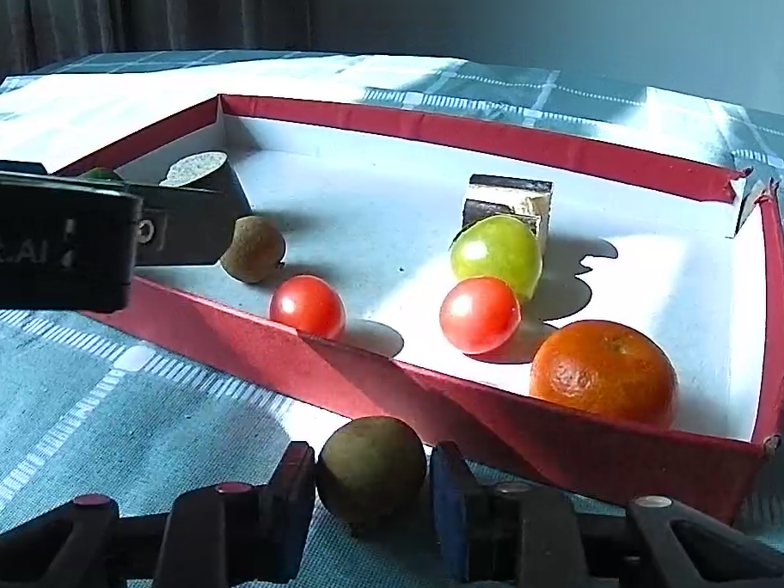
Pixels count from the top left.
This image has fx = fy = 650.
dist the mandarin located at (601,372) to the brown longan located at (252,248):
14.3 cm.
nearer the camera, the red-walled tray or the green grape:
The red-walled tray.
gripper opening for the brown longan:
2.2 cm.
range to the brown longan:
24.9 cm.
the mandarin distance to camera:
16.5 cm.
